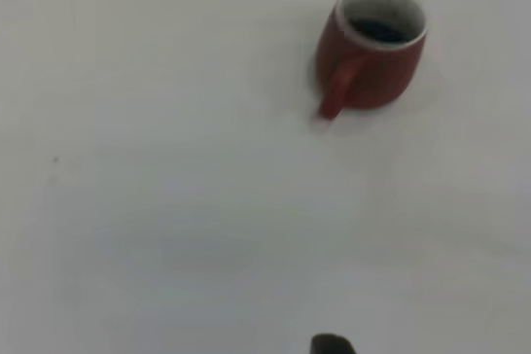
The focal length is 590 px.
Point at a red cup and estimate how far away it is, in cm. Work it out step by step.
Location: (357, 51)
Opposite edges: (316, 59), (418, 59)
Size in the image = 418 - 316 = 102 px
True size ≈ 9.2 cm
Depth = focal length · true size / size in the image = 590 · 9.2 / 102 = 53.2 cm
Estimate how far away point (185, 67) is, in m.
0.600
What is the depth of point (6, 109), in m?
0.571
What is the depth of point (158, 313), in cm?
49.1
